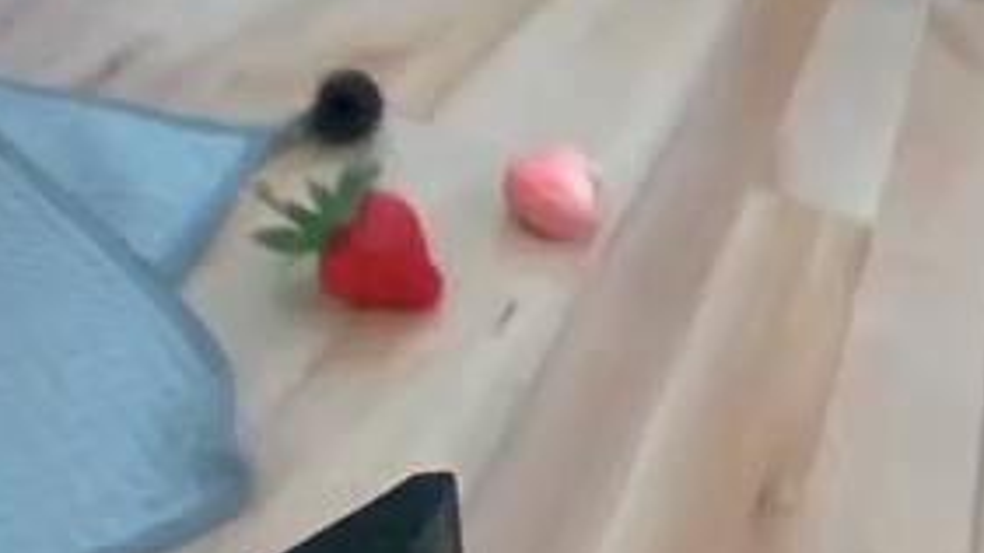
Prompt: Suppose the image is a map with north at the top. Is the dark berry @ (344, 106) north of the pink berry @ (548, 190)?
Response: Yes

Prompt: Suppose the dark berry @ (344, 106) gets towed away from the pink berry @ (548, 190). Which side of the dark berry @ (344, 106) is at the back, left or right?
Response: Right

Prompt: Which half of the picture would contain the dark berry @ (344, 106), left or right, after a flip that keeps the left and right edges where they are?
Response: Left

Prompt: Which is nearer the left edge of the frame, the pink berry @ (548, 190) or the strawberry @ (379, 250)?
Response: The strawberry

